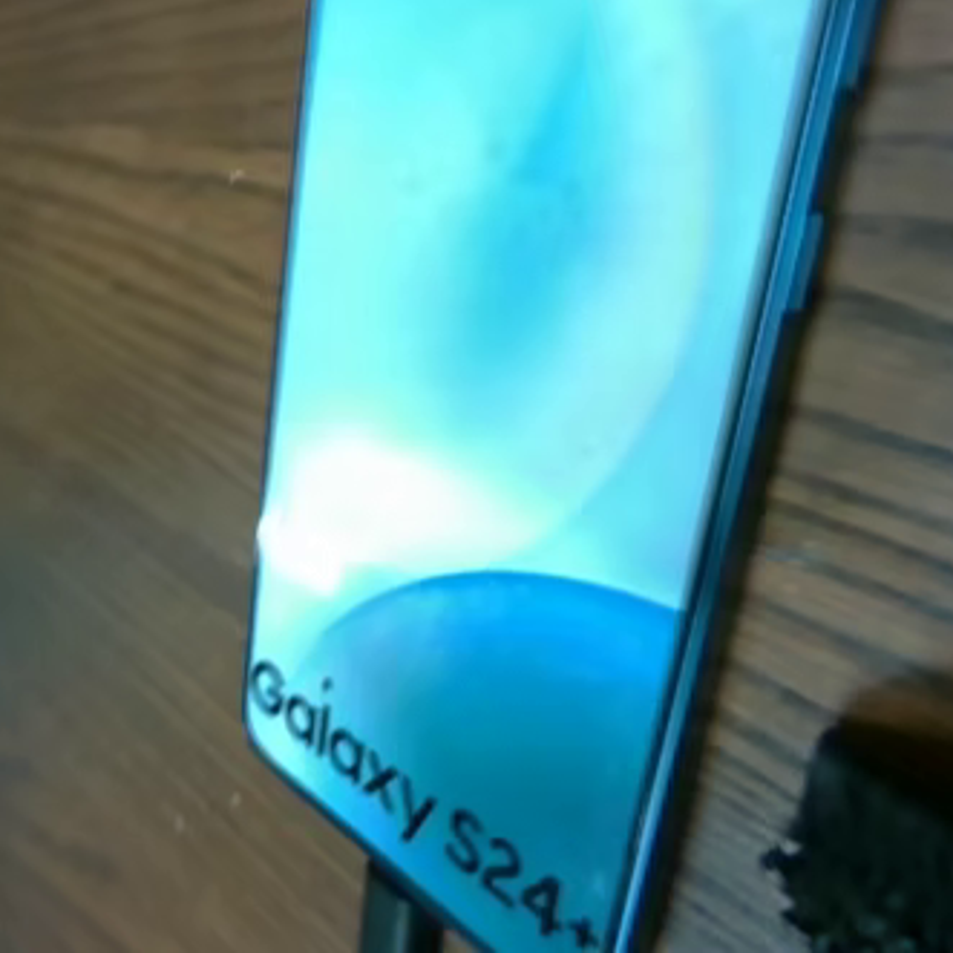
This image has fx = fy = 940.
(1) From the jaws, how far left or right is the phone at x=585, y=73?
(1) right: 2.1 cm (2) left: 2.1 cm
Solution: (1) right: 2.1 cm
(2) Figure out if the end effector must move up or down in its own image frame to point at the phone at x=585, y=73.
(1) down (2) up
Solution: (2) up
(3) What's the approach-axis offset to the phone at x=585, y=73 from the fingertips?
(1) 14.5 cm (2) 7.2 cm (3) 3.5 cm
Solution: (3) 3.5 cm
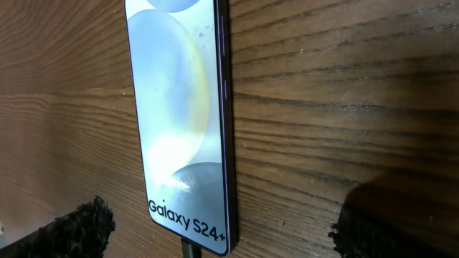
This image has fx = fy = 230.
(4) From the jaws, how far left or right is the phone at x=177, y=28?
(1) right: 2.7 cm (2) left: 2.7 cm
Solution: (2) left: 2.7 cm
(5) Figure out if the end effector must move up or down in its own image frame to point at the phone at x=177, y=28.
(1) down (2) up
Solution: (2) up
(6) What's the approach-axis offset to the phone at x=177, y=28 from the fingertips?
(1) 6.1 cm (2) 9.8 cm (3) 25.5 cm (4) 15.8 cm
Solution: (1) 6.1 cm
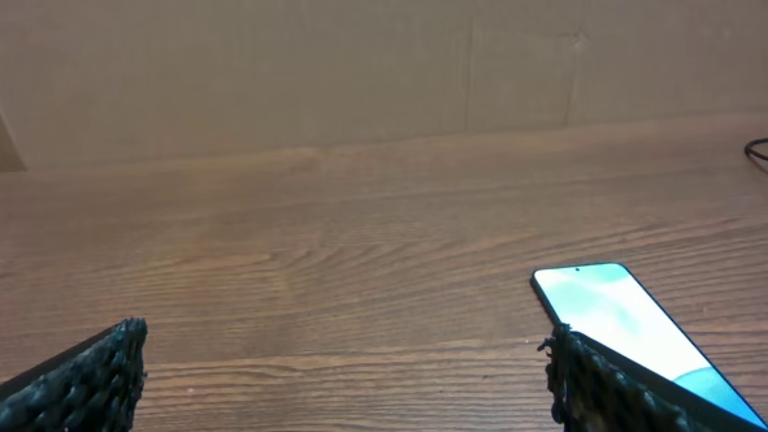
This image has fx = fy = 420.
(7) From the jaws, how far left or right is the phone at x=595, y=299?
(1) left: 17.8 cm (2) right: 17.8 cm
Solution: (2) right: 17.8 cm
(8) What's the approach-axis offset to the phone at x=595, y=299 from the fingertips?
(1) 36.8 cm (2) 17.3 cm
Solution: (2) 17.3 cm
